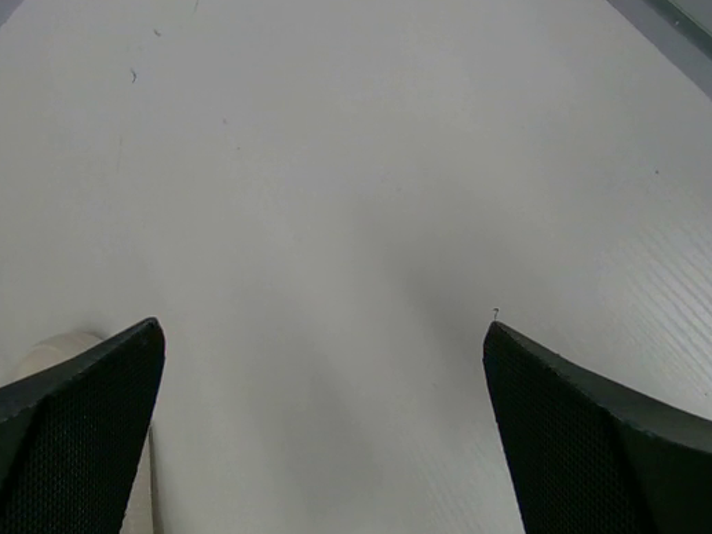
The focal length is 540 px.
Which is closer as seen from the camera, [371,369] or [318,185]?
[371,369]

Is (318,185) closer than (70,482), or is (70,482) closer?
(70,482)

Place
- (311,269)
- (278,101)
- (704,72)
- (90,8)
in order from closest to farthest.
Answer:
(704,72) → (311,269) → (278,101) → (90,8)

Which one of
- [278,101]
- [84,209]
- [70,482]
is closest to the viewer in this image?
[70,482]

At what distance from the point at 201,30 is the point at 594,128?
1.014 ft

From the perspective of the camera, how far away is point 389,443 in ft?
1.044

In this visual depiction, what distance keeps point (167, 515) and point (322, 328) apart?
7.03 inches

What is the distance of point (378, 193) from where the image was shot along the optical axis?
13.55 inches

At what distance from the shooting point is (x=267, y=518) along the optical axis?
342 millimetres

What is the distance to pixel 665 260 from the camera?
276 millimetres

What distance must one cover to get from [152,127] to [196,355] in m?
0.194

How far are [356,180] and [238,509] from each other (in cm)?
23.0

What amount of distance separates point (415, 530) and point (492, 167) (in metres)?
0.212

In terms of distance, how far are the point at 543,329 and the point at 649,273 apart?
0.059 metres

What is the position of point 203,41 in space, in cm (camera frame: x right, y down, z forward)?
(-12.3, -18.2, 42.7)

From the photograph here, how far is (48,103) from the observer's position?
0.497m

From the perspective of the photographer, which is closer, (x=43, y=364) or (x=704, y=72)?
(x=704, y=72)

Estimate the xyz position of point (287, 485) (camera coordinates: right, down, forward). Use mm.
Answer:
(-44, 139, 340)

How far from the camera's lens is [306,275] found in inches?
14.03

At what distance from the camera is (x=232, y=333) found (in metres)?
0.373

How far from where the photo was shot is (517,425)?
121 mm

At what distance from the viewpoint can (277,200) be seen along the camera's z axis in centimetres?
37.4

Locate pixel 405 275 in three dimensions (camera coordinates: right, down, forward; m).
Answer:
(0.030, 0.005, 0.329)
